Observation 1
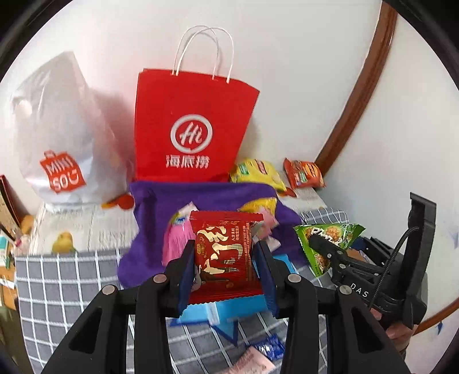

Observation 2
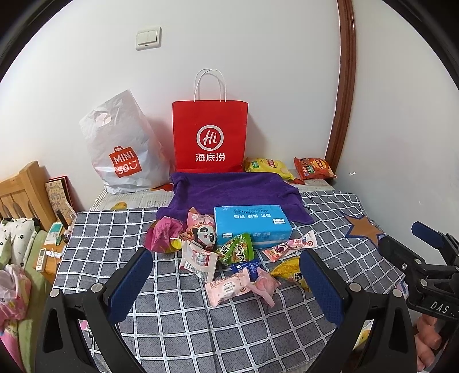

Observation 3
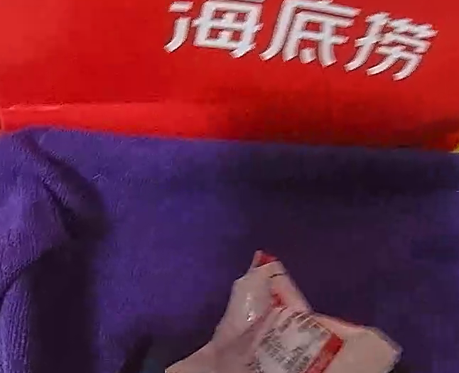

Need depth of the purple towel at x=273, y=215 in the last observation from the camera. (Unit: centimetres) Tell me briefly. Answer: Somewhere near 19 centimeters.
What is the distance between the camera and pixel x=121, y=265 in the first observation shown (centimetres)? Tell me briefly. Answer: Maybe 23 centimeters.
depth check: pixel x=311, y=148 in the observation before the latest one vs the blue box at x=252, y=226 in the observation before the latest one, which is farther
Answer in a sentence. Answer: Pixel x=311, y=148 in the observation before the latest one is deeper.
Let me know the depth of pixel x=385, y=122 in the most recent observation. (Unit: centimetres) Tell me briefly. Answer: Around 18 centimeters.
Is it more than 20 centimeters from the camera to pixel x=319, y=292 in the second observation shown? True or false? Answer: false
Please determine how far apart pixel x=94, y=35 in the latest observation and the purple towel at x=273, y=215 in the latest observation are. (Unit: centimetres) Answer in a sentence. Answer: It's about 11 centimeters.
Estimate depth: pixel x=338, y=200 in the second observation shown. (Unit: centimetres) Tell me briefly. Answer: Depth: 55 centimeters.
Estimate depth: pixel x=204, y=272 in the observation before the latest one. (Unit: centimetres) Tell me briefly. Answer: 29 centimeters, roughly.
